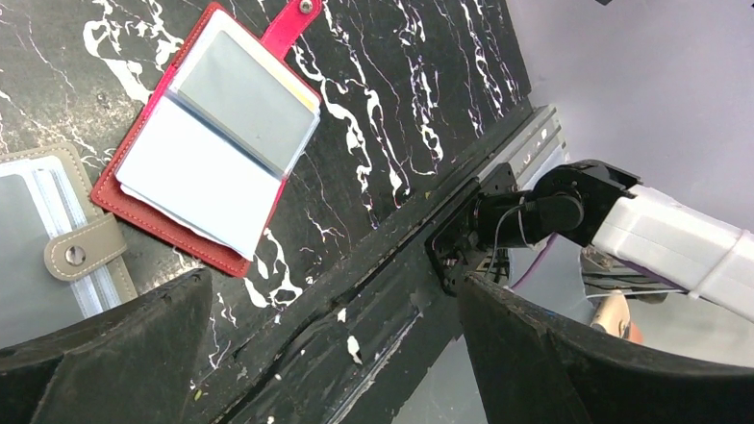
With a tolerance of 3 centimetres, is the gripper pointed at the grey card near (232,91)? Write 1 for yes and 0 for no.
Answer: 0
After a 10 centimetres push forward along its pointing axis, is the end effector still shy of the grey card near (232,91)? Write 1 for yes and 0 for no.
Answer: 1
